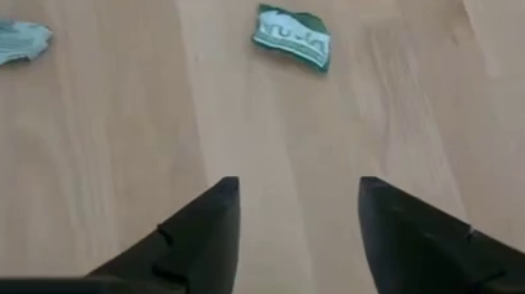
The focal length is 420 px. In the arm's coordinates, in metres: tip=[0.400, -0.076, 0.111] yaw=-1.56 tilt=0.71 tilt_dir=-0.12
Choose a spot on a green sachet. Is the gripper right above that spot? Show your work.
Green sachet: at (291, 33)
Where the gripper would land: (250, 230)
Offset right in the image ≈ 0.020 m
Offset up in the image ≈ 0.112 m
Image right, in the arm's axes = (cos(yaw), sin(yaw)) = (cos(-1.56), sin(-1.56)) = (0.011, -1.000)
Image up, in the arm's axes = (-sin(yaw), cos(yaw)) = (1.000, 0.011)
Move = offset right · image right + offset up · image up = 0.020 · (0.011, -1.000) + 0.112 · (1.000, 0.011) = (0.112, -0.019) m
New position = tip + move = (0.400, -0.076) + (0.112, -0.019) = (0.512, -0.095) m
Length of the move = √(0.112² + (-0.019)²) = 0.114 m
Lined up (within 0.02 m)? 0.114 ≥ 0.02, so no
